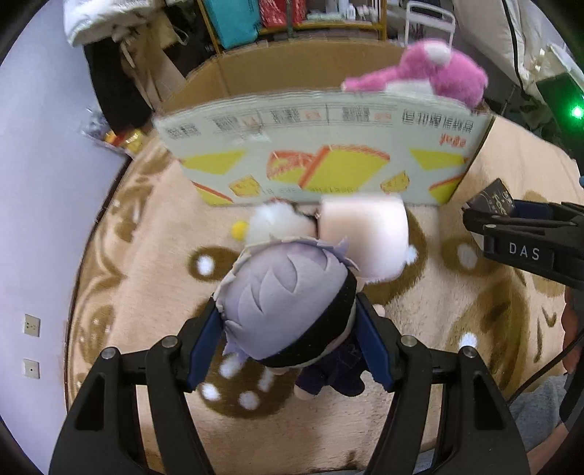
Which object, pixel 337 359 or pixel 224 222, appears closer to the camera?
pixel 337 359

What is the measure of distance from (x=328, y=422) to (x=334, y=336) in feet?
0.38

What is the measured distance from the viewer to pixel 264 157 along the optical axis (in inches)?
6.21

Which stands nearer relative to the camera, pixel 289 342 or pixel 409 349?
pixel 409 349

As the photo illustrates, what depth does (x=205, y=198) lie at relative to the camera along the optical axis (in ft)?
0.69

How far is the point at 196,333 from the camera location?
7.8 cm

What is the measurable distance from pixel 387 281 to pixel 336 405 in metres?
0.11

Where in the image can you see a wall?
[44,219]

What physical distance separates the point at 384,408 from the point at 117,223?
1.278 feet

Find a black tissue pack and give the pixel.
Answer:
[493,199]

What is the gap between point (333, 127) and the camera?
12.7cm

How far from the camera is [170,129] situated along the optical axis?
0.13 m

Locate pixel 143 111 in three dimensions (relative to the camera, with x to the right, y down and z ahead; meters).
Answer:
(-0.602, -0.524, 0.682)

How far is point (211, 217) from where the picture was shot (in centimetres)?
21.9

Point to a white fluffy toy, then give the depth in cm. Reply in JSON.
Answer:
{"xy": [274, 223], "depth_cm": 15.3}

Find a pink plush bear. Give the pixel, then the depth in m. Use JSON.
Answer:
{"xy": [420, 73], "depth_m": 0.104}

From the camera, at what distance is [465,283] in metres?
0.16

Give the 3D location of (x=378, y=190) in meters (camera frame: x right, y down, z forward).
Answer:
(0.077, -0.041, 0.180)

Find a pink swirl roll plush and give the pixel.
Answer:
(365,238)

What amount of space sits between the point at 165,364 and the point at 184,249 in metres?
0.17

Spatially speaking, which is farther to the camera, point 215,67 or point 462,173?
point 215,67

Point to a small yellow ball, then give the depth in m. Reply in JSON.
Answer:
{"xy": [238, 230], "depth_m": 0.180}

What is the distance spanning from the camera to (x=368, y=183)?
0.17 metres
